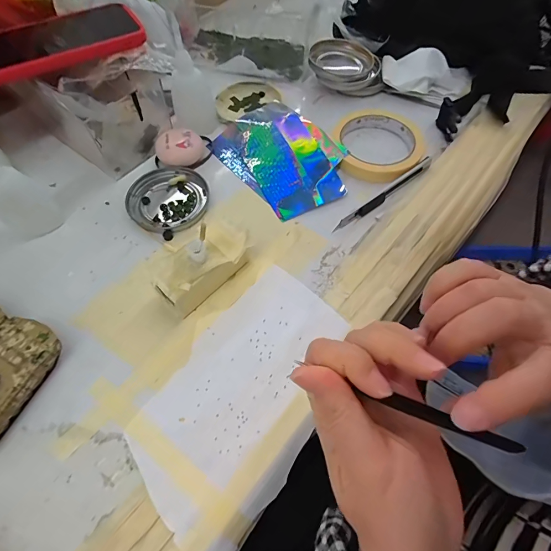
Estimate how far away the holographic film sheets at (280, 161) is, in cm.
37.0
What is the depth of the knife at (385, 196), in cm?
34.4
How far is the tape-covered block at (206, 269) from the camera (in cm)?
28.6
